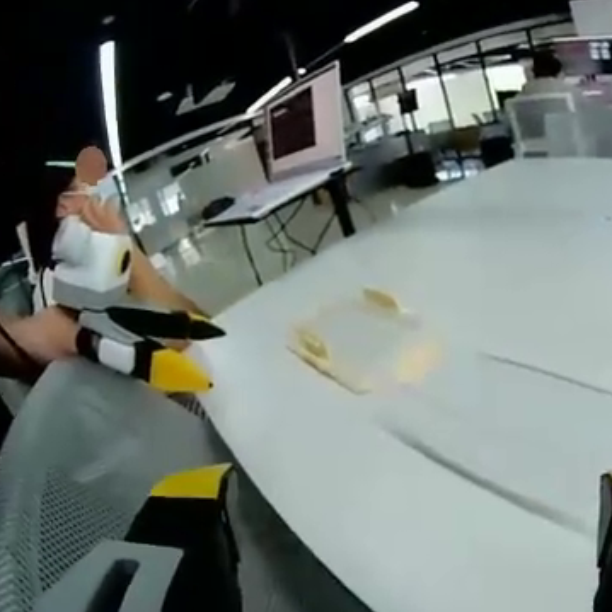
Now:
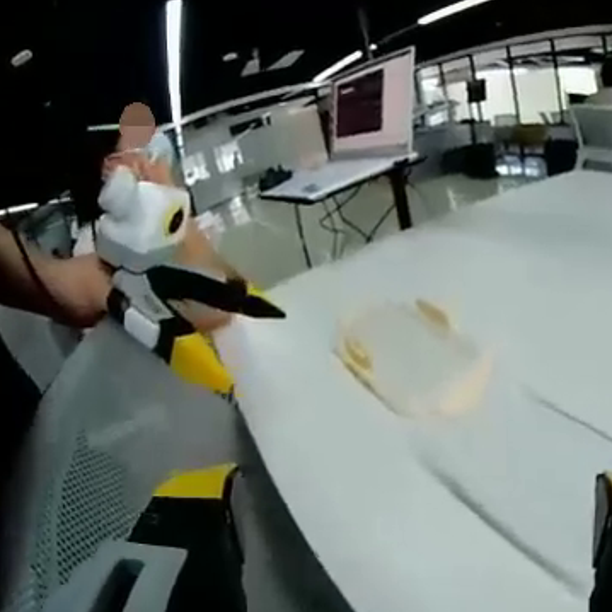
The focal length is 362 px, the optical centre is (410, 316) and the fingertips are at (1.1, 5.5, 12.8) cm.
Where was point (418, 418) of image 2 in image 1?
[376, 392]
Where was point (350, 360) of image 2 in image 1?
[306, 353]
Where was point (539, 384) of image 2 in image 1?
[491, 345]
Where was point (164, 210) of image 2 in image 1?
[115, 251]
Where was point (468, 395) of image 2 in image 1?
[423, 365]
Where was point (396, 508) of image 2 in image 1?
[366, 476]
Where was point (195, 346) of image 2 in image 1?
[172, 357]
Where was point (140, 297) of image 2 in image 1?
[109, 329]
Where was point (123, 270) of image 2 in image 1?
[86, 310]
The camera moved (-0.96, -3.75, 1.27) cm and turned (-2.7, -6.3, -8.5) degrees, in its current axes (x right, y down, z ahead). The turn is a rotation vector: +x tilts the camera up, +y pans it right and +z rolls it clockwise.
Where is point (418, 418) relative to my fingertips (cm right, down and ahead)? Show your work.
In image 1: (376, 392)
Lens distortion: small
Without the rotation = (376, 392) rotated by (2.7, 6.3, 8.5) degrees = (406, 371)
Parallax in y = 371 − 418 = -47 px
Pixels from centre = 371 − 316 = 55 px
Depth = (focal length × move down − pixels from centre × move ahead) ÷ parallax = (362 × (-3.75) − 55 × 1.27) ÷ (-47) = (-1357.5 − 69.85) ÷ (-47) = -1427.35 ÷ (-47) = 30.4 cm
Right of the camera ≈ 0.7 cm
Down from the camera ≈ 8.8 cm
Offset = (right, down, depth) − fingertips = (0.7, 8.8, 30.4) − (1.1, 5.5, 12.8) = (-0.4, 3.3, 17.6) cm
Between the fingers? no
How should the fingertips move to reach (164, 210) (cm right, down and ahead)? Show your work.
In image 1: (115, 251)
Lens distortion: too large to triangulate
Depth ≈ 23.0 cm
Right of the camera ≈ -19.5 cm
Down from the camera ≈ -8.5 cm
Offset = (right, down, depth) − fingertips = (-19.5, -8.5, 23.0) − (1.1, 5.5, 12.8) = (-20.6, -14.0, 10.2) cm
Between the fingers? no
